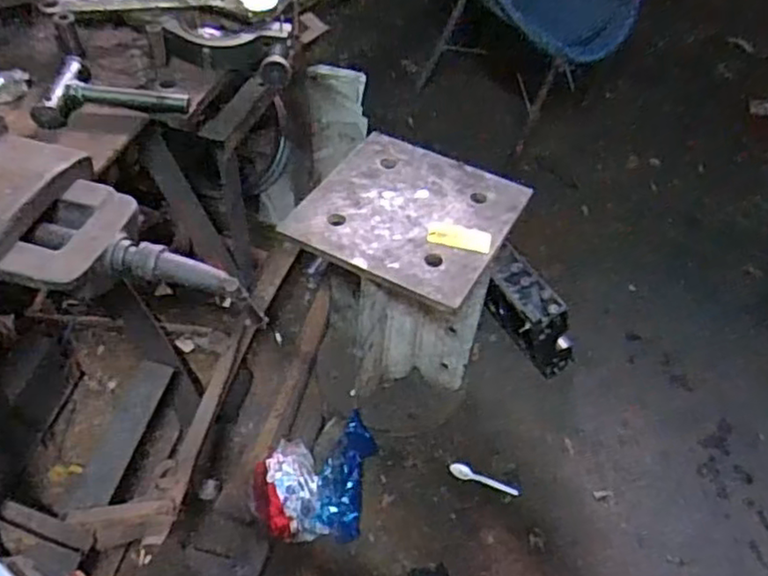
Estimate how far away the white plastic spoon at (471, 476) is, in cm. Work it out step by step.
Edge pixels: (448, 467), (519, 491)
Physical size parallel to the image plane ≈ 15.8 cm
Size in pixels = √((519 − 448)² + (491 − 467)²) = 75 px
Focal length ≈ 670 px
Depth = focal length × physical size / size in pixels = 670 × 15.8 / 75 = 141.1 cm
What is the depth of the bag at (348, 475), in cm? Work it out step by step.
Edge pixels: (359, 412), (332, 536)
Physical size parallel to the image plane ≈ 26.1 cm
Size in pixels = √((359 − 332)² + (536 − 412)²) = 127 px
Depth = focal length × physical size / size in pixels = 670 × 26.1 / 127 = 137.7 cm
